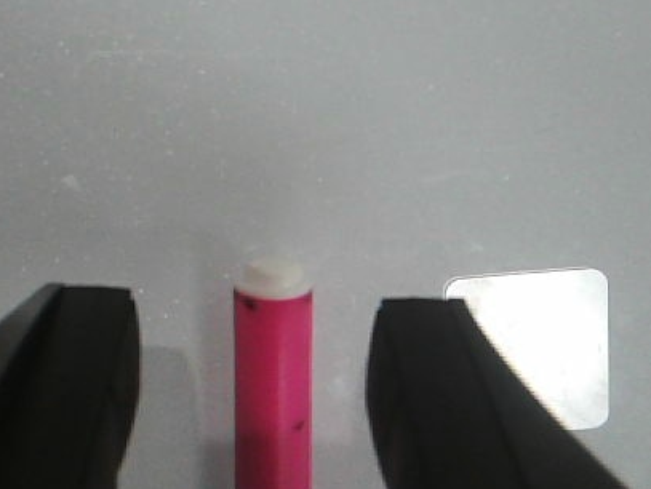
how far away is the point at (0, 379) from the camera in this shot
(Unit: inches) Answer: 3.4
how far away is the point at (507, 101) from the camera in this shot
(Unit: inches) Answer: 6.6
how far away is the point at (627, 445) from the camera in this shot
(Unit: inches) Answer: 7.3
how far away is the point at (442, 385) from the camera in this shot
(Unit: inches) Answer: 3.8
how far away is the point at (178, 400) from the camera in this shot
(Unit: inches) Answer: 6.6
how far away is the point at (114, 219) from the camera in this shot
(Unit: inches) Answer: 6.2
